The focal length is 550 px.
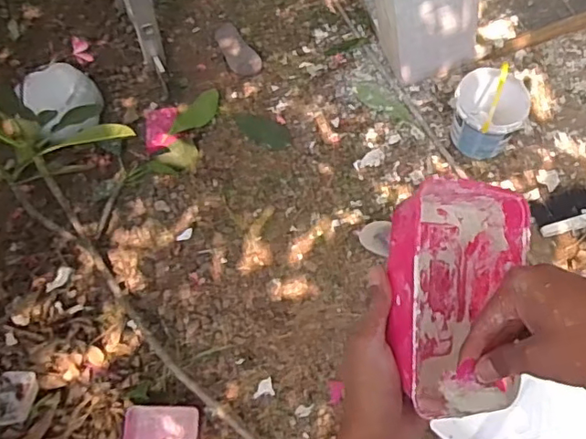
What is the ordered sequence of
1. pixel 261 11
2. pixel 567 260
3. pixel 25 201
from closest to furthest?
pixel 567 260
pixel 25 201
pixel 261 11

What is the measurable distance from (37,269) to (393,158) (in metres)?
0.992

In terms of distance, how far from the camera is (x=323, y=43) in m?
1.814

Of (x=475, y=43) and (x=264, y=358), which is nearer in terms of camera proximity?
(x=264, y=358)

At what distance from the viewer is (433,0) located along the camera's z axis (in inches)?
53.57

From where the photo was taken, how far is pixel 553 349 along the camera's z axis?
12.73 inches

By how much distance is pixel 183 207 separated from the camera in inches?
65.60

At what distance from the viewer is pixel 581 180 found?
1.441m

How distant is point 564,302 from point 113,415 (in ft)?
4.322

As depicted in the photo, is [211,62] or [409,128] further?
[211,62]

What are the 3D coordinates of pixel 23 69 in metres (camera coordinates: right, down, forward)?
(-0.902, -0.528, 2.078)

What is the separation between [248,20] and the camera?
1920 millimetres

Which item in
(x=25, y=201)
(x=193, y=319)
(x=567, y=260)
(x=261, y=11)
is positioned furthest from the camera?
(x=261, y=11)

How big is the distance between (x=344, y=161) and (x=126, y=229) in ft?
2.087

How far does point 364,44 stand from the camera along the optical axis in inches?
69.55

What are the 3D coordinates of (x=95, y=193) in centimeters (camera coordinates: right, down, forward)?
(-56.3, -8.7, 177.0)

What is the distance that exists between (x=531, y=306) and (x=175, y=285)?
1313 mm

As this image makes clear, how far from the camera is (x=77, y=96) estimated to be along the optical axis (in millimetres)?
1774

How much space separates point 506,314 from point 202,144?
57.41 inches

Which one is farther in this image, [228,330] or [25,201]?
[25,201]

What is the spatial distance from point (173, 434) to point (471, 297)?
1.129 metres

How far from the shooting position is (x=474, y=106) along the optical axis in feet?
4.857

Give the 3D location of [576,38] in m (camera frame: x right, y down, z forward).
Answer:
(0.922, -0.591, 1.609)
